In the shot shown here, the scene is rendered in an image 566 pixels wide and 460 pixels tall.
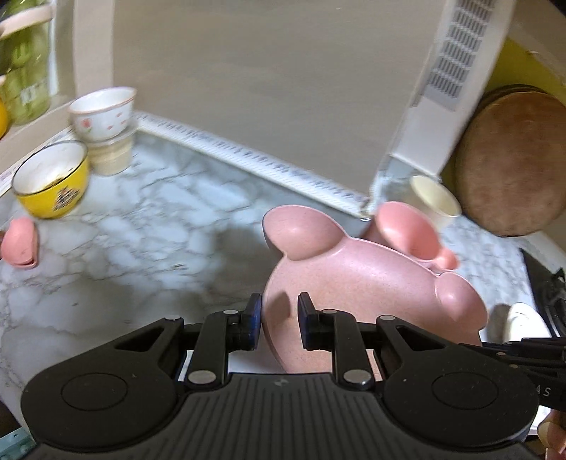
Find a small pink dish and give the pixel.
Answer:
[19, 240]

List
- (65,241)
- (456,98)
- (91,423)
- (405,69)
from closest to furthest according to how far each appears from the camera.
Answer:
(91,423)
(405,69)
(65,241)
(456,98)

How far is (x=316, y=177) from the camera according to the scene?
344 millimetres

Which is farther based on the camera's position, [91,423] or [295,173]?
[295,173]

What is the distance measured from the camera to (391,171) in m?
0.52

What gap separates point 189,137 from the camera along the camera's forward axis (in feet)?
1.22

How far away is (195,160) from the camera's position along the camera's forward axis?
0.38 metres

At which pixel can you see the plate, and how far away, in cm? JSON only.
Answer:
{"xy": [371, 282], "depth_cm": 21.9}

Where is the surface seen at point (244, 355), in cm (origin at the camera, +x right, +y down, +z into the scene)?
(-3.5, 11.7, 24.1)

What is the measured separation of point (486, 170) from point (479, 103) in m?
0.14

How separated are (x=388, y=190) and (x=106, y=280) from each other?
508 mm

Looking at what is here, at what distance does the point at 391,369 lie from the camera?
7.0cm

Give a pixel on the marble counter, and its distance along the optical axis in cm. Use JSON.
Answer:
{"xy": [149, 219], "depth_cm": 32.7}

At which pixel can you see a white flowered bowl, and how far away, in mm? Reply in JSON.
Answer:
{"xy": [102, 113], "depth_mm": 275}

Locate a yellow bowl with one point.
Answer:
[51,180]

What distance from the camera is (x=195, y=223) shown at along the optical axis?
34.1 cm

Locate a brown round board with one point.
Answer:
(509, 163)

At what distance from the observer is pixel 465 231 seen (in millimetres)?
483

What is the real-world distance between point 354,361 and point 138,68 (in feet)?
1.55

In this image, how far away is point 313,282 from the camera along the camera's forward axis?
20.2 cm

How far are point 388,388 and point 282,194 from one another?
0.33 meters

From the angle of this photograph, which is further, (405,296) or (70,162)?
(70,162)

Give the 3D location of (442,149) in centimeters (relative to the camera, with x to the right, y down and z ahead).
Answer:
(33.4, -17.7, 45.0)
